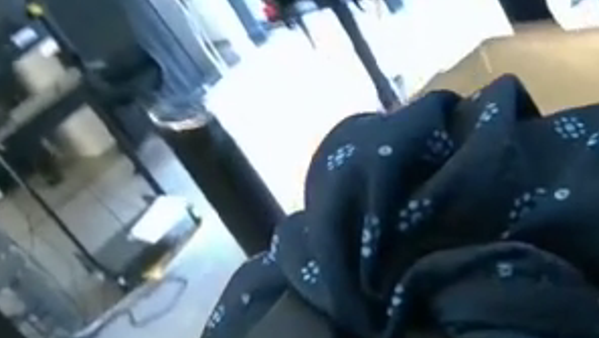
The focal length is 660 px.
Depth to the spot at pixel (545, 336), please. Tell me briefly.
The estimated depth of the spot at pixel (545, 336) from the camera is 77 millimeters.
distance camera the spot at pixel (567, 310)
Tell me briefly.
Seen from the camera, the spot at pixel (567, 310) lies at a depth of 78 millimeters.
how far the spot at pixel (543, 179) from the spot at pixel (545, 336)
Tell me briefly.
The spot at pixel (543, 179) and the spot at pixel (545, 336) are 26 millimeters apart.
